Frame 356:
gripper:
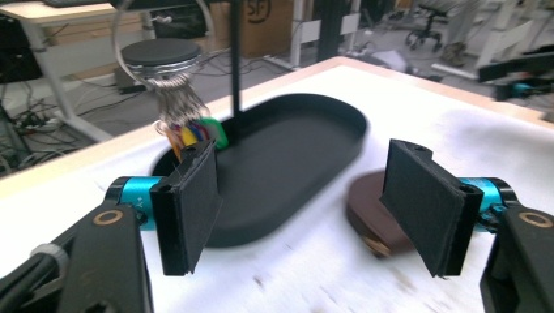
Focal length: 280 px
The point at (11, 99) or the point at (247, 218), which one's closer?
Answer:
the point at (247, 218)
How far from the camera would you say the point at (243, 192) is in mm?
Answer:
about 305 mm
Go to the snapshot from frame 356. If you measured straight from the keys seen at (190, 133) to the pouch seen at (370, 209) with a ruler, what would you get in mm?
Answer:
about 186 mm
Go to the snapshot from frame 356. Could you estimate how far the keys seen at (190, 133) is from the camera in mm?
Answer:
about 280 mm
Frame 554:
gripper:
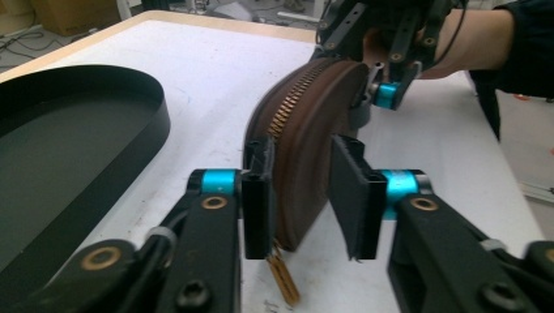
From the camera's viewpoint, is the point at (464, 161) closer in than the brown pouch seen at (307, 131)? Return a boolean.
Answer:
false
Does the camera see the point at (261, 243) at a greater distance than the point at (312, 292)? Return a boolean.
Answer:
false
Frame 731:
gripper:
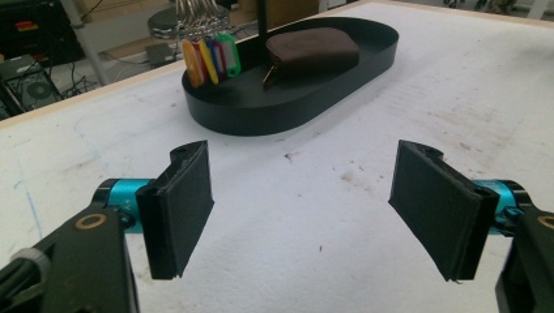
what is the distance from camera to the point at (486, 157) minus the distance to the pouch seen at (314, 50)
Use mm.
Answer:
about -114 mm
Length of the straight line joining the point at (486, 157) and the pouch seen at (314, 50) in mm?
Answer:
about 209 mm
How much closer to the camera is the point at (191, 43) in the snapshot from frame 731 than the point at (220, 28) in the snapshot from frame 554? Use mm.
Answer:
193 mm
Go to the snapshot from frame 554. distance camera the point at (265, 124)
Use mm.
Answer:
about 137 mm
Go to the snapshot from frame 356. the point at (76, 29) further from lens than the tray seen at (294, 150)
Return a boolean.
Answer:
true
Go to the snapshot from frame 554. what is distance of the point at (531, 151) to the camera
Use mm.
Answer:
about 1313 mm
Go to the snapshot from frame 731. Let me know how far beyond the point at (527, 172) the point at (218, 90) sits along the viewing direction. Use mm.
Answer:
about 123 mm
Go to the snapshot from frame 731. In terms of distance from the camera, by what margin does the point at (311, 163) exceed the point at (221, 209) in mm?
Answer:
about 31 mm
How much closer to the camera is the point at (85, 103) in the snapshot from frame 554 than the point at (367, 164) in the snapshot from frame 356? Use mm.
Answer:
69 mm
